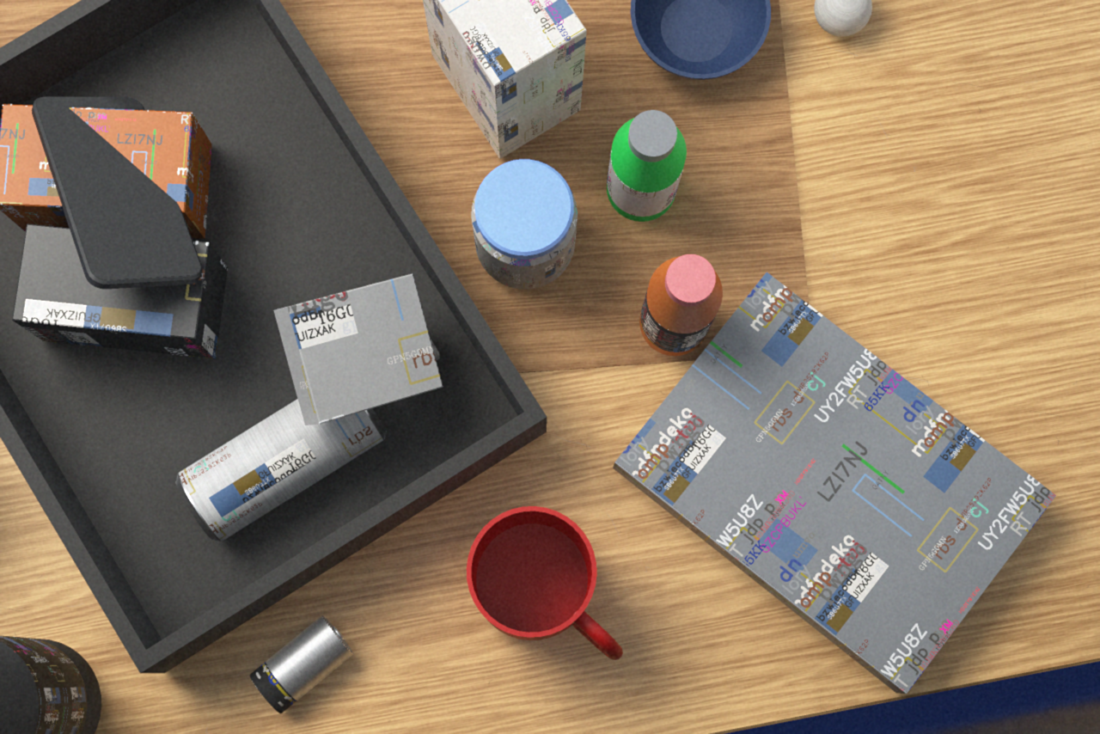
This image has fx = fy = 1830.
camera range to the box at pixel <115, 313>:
4 ft.
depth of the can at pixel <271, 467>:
4 ft.
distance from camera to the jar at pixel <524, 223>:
4 ft.
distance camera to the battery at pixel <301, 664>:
4 ft.
